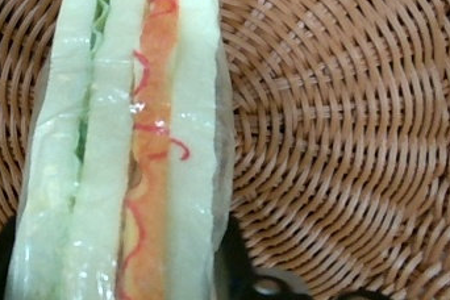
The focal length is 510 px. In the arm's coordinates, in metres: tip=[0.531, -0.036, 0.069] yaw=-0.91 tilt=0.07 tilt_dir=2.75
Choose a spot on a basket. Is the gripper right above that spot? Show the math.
Basket: at (371, 55)
Going straight down, the gripper lands at: (126, 238)
Error right in the picture ≈ 0.091 m
Error up in the picture ≈ 0.051 m
Picture right, in the arm's axes = (cos(yaw), sin(yaw)) = (cos(-0.91), sin(-0.91)) = (0.614, -0.790)
Picture up, in the arm's axes = (-sin(yaw), cos(yaw)) = (0.790, 0.614)
Move = error right × picture right + error up × picture up = 0.091 × (0.614, -0.790) + 0.051 × (0.790, 0.614) = (0.096, -0.041) m
Goal = tip + move = (0.531, -0.036) + (0.096, -0.041) = (0.627, -0.077) m
Distance to move = √(0.096² + (-0.041)²) = 0.104 m
Lined up (within 0.02 m)? 0.104 ≥ 0.02, so no
